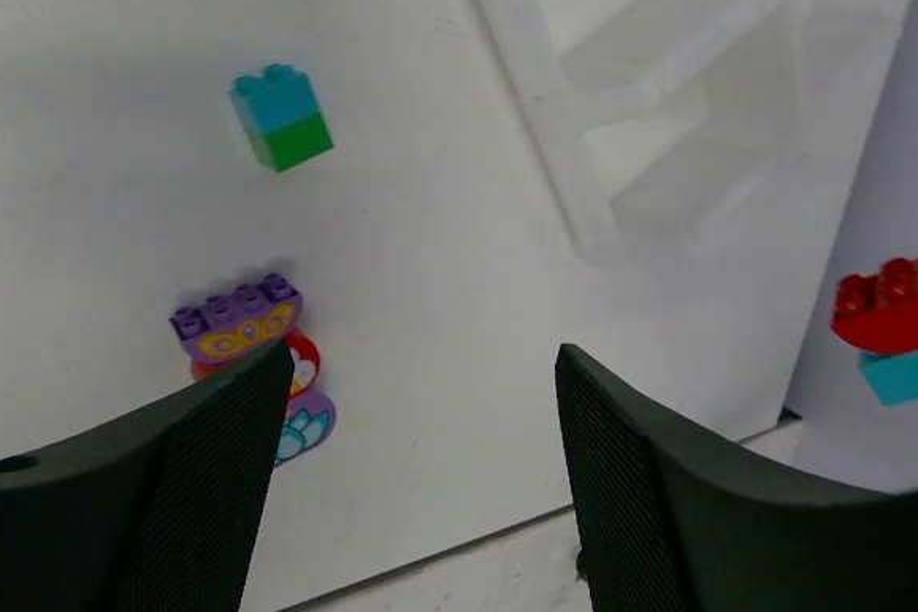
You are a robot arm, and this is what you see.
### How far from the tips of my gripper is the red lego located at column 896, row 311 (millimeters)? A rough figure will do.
175

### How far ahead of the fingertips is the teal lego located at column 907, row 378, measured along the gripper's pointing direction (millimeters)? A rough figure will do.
33

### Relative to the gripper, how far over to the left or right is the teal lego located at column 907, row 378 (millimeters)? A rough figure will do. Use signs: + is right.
+172

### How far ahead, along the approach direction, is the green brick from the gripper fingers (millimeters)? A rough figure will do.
156

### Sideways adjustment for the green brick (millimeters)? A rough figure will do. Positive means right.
-63

